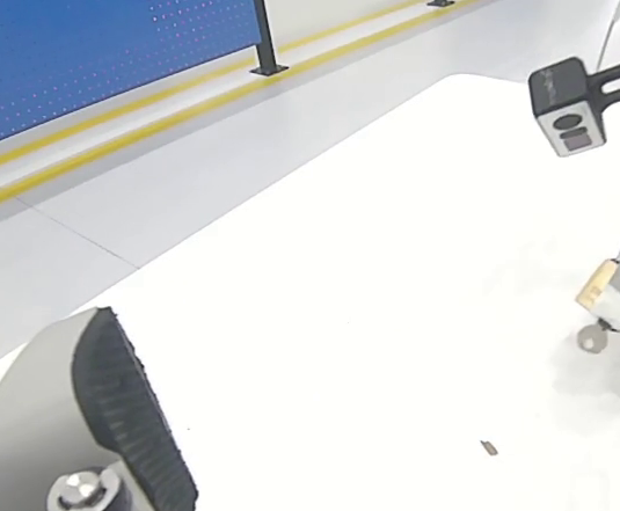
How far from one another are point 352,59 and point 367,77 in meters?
0.242

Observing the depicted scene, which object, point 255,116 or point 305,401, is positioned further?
point 255,116

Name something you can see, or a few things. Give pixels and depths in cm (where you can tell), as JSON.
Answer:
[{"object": "padlock", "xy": [598, 286], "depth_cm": 31.5}, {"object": "small silver key", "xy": [590, 340]}]

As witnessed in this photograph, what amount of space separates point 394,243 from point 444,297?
8.7 centimetres

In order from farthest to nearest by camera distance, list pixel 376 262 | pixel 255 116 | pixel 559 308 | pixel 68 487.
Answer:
pixel 255 116, pixel 376 262, pixel 559 308, pixel 68 487

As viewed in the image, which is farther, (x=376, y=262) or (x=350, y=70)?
(x=350, y=70)

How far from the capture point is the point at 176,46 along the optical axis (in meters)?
2.492

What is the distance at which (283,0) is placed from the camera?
279.7 centimetres

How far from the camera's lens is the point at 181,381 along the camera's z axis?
1.336 feet

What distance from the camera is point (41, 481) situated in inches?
3.51

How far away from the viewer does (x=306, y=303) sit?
45.7 centimetres

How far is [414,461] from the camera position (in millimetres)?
317

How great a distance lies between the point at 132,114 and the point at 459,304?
7.439 feet

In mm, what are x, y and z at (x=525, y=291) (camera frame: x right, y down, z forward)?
(172, 27, 426)

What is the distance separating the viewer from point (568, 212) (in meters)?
0.507

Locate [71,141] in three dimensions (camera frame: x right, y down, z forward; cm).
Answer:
(-87.5, -41.3, 230.7)

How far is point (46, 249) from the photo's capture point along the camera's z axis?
180.3 cm

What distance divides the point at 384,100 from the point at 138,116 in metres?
0.999
